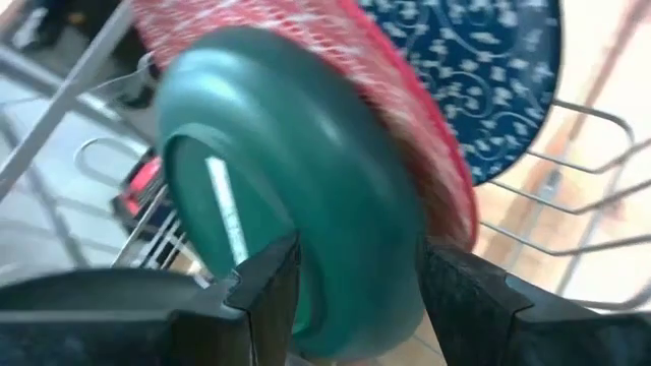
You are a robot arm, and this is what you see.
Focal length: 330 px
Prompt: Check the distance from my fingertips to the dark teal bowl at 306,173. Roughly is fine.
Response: 1 in.

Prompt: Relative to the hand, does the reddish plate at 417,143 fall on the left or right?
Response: Right.

